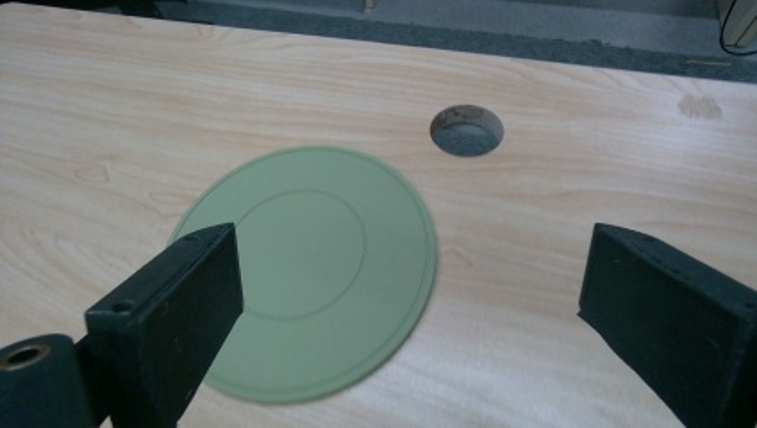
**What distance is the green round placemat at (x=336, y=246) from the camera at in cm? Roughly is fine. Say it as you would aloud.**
twenty-three centimetres

